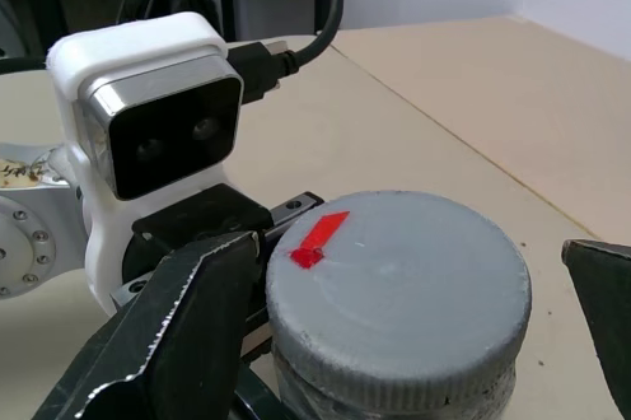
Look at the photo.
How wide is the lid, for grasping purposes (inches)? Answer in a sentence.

To grasp the lid, the gripper must open about 1.9 inches.

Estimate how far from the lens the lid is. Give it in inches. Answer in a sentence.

The camera is separated from the lid by 3.6 inches.

